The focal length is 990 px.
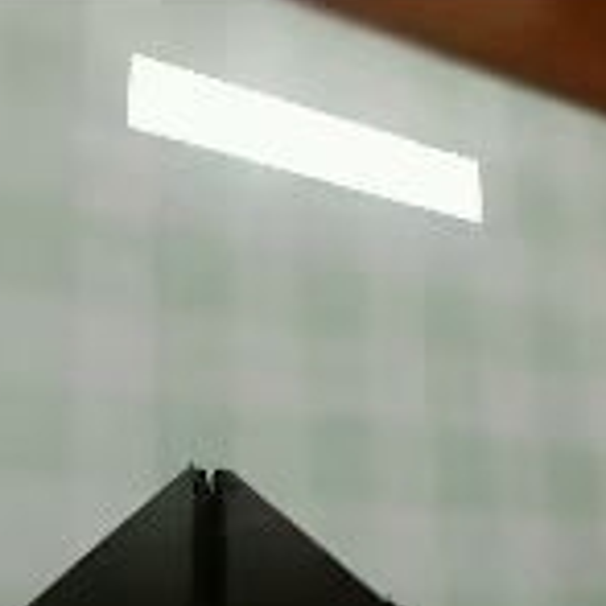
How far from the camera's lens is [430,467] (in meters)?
0.470

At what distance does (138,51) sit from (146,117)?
0.033 meters

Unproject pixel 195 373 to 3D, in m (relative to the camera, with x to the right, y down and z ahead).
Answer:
(-0.046, 0.030, 0.421)

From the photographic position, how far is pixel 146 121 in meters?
0.452

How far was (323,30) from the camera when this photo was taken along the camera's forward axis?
0.521 meters

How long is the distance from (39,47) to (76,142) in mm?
45

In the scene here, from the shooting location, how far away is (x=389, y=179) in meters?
0.521

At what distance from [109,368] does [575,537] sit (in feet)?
0.853

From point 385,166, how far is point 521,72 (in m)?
0.135

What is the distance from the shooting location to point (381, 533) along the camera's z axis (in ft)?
1.453

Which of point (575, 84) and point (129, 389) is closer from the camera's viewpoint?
point (129, 389)

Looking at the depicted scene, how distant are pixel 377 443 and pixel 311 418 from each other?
0.118 ft

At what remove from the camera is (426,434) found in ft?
1.556

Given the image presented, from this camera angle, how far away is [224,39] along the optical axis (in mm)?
488

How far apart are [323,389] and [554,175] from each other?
22.4cm

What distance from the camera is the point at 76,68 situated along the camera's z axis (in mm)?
440

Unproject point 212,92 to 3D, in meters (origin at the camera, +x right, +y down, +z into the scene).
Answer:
(-0.044, -0.101, 0.478)

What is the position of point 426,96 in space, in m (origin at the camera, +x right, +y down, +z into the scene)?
(0.066, -0.111, 0.549)

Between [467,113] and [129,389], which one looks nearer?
[129,389]

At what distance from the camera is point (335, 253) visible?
1.592ft
